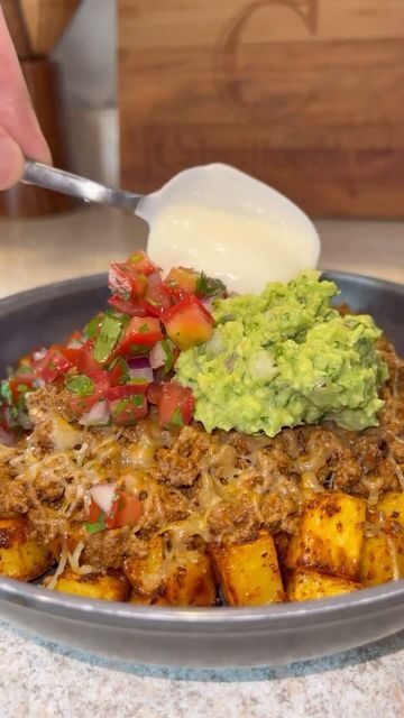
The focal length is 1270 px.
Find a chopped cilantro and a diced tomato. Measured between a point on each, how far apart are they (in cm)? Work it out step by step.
Chopped cilantro: pixel (107, 338), depth ≈ 41.1 cm
Diced tomato: pixel (187, 323), depth ≈ 40.3 cm
Gap in the image plane ≈ 2.7 cm
Depth gap = 41.1 - 40.3 = 0.8 cm
Straight-line distance = sqrt(gap in the image plane^2 + depth gap^2) = sqrt(2.7^2 + 0.8^2) = 2.8 cm
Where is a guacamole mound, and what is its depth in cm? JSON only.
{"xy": [286, 362], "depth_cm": 38.1}
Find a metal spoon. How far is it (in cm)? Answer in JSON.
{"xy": [210, 209], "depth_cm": 49.2}
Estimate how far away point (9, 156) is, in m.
0.425
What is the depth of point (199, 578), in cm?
36.3
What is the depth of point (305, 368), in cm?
37.5
